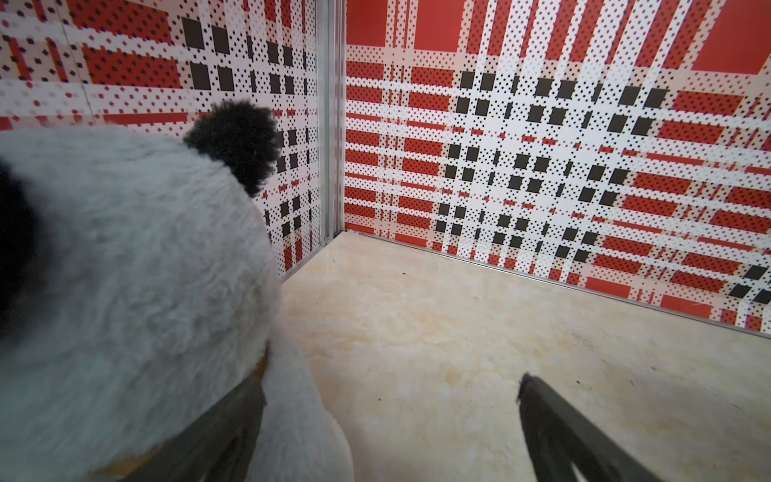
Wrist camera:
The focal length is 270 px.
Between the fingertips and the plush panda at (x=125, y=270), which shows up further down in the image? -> The fingertips are further down in the image.
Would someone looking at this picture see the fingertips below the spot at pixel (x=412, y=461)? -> No.
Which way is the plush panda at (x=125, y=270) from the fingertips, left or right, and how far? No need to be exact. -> Probably 7 cm to the left.
